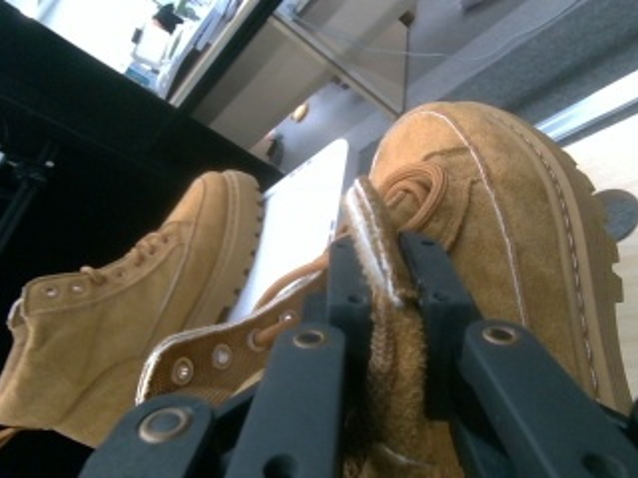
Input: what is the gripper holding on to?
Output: the tongue of a boot
Input: Compute the norm of the vector from point (224, 265) to the held boot located at (509, 220). Measure in m.
Output: 0.278 meters
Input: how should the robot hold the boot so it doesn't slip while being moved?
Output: keep a firm, steady grip on the tongue and lift slowly so the boot doesn't swing.
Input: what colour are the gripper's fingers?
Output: dark grey or black
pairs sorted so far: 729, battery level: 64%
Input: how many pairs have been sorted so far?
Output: 729 pairs have been sorted so far.
Input: In terms of distance from the camera, by what margin does point (58, 122) exceed point (617, 271) in m?
Output: 0.891 meters
